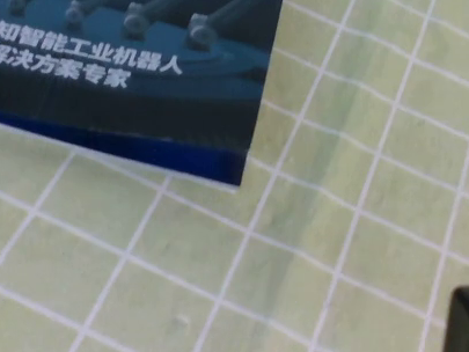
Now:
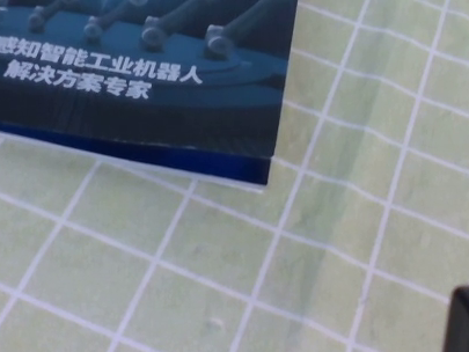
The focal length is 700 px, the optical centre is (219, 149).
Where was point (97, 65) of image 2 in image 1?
[77, 51]
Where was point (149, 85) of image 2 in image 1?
[129, 73]
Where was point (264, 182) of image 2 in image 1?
[238, 182]
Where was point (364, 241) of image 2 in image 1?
[332, 246]
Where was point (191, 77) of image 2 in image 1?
[171, 67]
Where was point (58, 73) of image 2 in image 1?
[36, 58]
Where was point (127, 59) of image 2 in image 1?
[108, 46]
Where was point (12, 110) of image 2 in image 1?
out of view
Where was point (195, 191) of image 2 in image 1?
[168, 187]
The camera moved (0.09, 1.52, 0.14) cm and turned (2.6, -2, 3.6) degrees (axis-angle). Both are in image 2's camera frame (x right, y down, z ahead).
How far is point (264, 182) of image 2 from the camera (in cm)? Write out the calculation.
Match in image 1: (238, 182)
Lens distortion: small
With the camera's turn undone = (238, 182) rotated by (-2.6, 2, -3.6) degrees = (266, 212)
Shift in y = 212 − 182 = 30 px
Pixels from centre = 212 − 149 = 63 px
Depth = (focal length × move down − pixels from centre × move ahead) / shift = (700 × 1.52 − 63 × 0.14) / 30 = (1064 − 8.82) / 30 = 1055.18 / 30 = 35.2 cm
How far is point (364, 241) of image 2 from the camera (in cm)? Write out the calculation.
Match in image 1: (332, 246)
Lens distortion: small
With the camera's turn undone = (332, 246) rotated by (-2.6, 2, -3.6) degrees = (365, 271)
Shift in y = 271 − 241 = 30 px
Pixels from centre = 271 − 149 = 122 px
Depth = (focal length × move down − pixels from centre × move ahead) / shift = (700 × 1.52 − 122 × 0.14) / 30 = (1064 − 17.08) / 30 = 1046.92 / 30 = 34.9 cm
